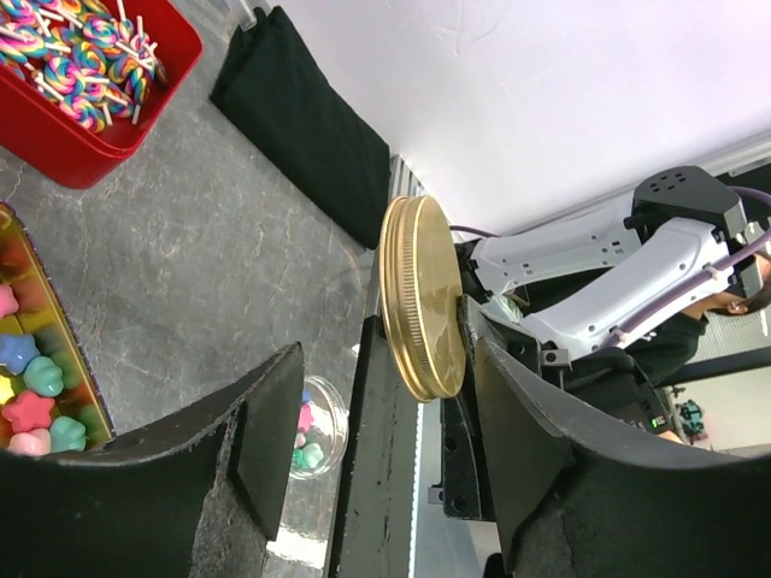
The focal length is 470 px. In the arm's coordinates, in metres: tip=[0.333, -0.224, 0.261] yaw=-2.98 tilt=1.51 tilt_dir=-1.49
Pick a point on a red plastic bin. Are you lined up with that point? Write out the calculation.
Red plastic bin: at (76, 157)
Where the gripper would land if it went straight down: (49, 466)
Error right in the picture ≈ -0.067 m (measured parallel to the ground, though from here the point appears right of the landing spot)
Error up in the picture ≈ 0.182 m
Picture right, in the arm's axes = (cos(yaw), sin(yaw)) = (cos(-2.98), sin(-2.98)) = (-0.987, -0.161)
Picture up, in the arm's axes = (-sin(yaw), cos(yaw)) = (0.161, -0.987)
Move = error right * picture right + error up * picture up = -0.067 * (-0.987, -0.161) + 0.182 * (0.161, -0.987) = (0.095, -0.169) m
Target = tip + move = (0.333, -0.224) + (0.095, -0.169) = (0.428, -0.393) m
Length of the move = sqrt(0.095^2 + (-0.169)^2) = 0.194 m
Lined up (within 0.02 m)? 0.194 >= 0.02, so no
